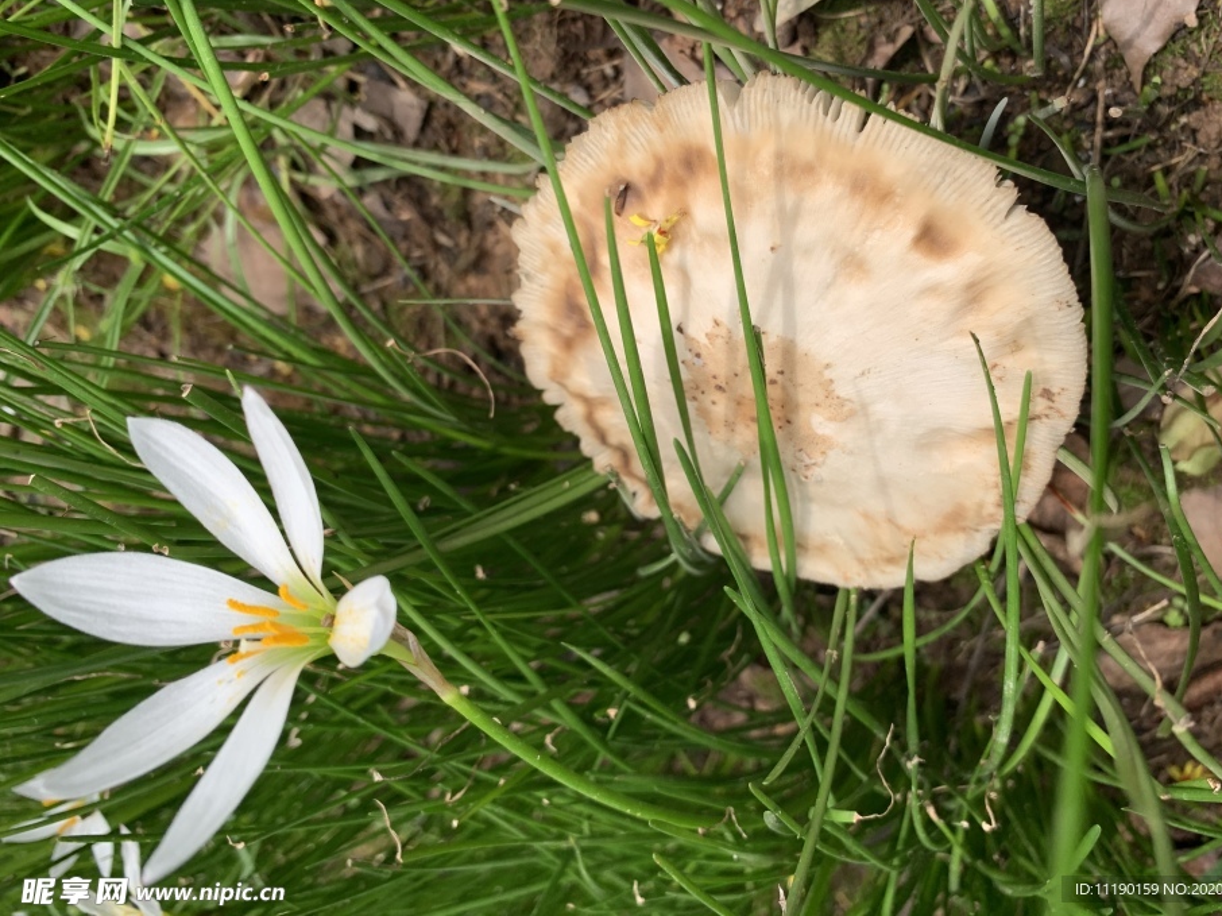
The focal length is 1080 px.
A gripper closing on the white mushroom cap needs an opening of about 9.3 cm.
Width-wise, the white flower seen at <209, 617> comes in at 6.4 cm.
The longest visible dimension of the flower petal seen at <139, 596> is 3.8 cm.
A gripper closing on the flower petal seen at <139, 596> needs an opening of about 1.2 cm.
